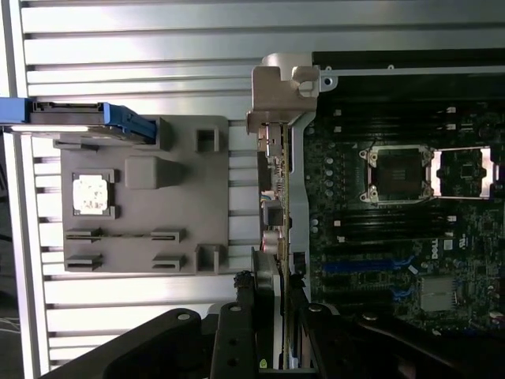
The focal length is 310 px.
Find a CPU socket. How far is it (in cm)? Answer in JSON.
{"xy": [397, 169], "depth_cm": 39.6}
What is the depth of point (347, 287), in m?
0.408
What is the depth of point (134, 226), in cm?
41.0
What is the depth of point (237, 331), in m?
0.097
